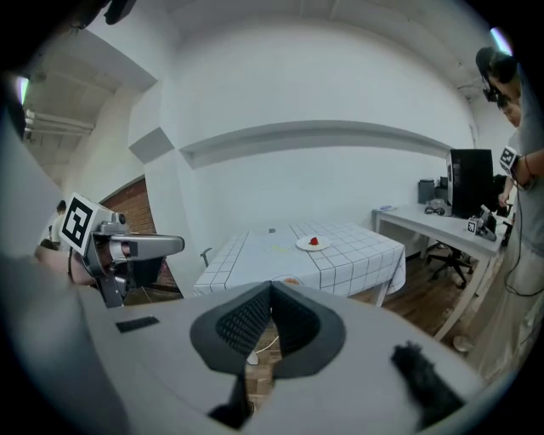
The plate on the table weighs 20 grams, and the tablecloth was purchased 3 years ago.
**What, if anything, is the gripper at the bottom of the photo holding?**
Nothing; it is empty.

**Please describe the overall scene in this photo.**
The photo shows a white-walled room with a table covered by a white cloth with a dark grid pattern, on which a white plate holds a small red item. A dark gripper is in the foreground, and another gripping device bearing a black and white square marker is visible on the left. On the right, a person stands near a white desk with a black computer case or monitor on it.

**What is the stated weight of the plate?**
The stated weight of the plate is 20 grams.

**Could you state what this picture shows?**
The picture shows a wide-angle view past a dark gripper towards a table with a grid-patterned cloth and a plate holding a small red item, with a person standing at the right.

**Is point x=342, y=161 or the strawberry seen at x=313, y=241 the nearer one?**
Between point x=342, y=161 and the strawberry seen at x=313, y=241, the one closer to the camera is the strawberry seen at x=313, y=241.

